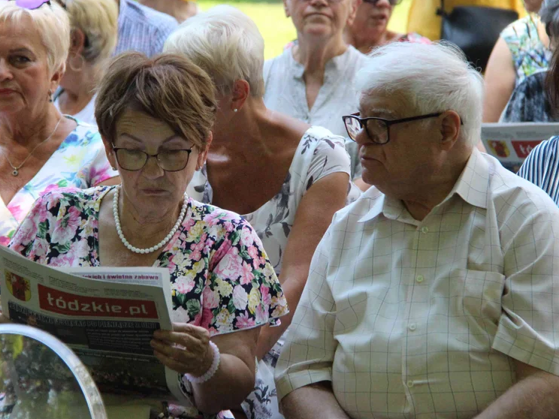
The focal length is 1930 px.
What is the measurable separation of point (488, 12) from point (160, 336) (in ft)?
25.4

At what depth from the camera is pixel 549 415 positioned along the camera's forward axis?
488 centimetres

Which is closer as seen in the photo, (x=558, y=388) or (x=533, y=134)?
(x=558, y=388)

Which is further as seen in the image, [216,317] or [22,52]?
[22,52]

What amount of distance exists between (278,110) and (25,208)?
3.12 meters

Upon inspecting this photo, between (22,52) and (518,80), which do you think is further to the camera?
(518,80)

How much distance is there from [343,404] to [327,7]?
4963 mm

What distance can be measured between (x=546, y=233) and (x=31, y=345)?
1.49 meters

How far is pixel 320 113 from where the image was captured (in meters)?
9.79

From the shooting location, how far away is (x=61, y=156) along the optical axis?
288 inches

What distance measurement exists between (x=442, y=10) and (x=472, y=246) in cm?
791

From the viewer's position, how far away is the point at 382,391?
522cm

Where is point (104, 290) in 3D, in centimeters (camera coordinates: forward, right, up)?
(437, -40, -18)

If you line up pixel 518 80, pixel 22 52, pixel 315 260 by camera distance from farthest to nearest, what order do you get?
pixel 518 80, pixel 22 52, pixel 315 260

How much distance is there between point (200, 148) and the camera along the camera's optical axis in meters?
5.55

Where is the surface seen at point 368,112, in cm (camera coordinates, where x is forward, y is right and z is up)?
(550, 25, 28)

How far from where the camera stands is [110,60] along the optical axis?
219 inches

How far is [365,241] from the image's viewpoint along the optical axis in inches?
219

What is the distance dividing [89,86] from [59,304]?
5215mm

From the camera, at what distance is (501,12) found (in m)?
12.0

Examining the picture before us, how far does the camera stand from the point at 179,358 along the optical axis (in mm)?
4737

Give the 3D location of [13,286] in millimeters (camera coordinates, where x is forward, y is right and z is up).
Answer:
(4765, -660, -191)

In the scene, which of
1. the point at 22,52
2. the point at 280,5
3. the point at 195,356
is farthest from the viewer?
the point at 280,5
